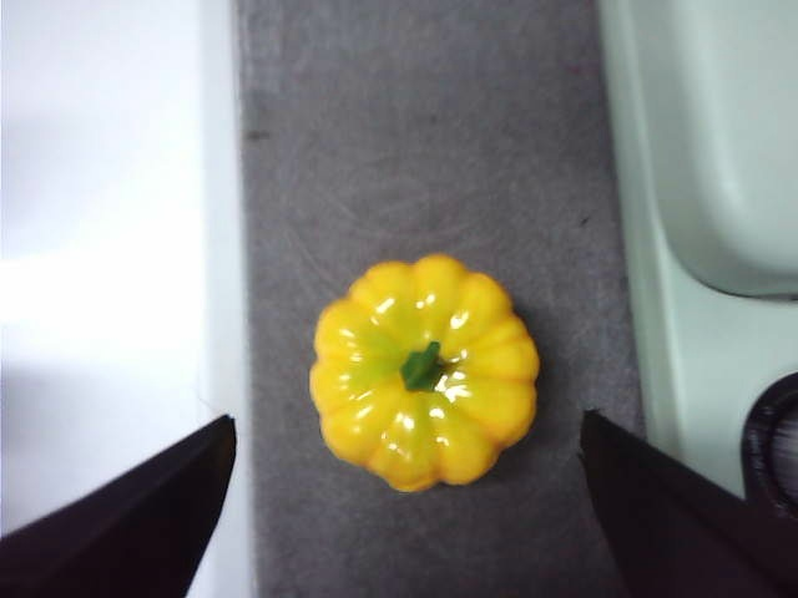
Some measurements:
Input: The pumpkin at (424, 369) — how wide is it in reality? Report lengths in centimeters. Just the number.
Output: 7.4
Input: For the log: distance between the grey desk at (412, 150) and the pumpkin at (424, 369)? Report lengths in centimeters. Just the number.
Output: 11.3
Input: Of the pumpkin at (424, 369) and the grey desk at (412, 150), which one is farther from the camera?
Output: grey desk
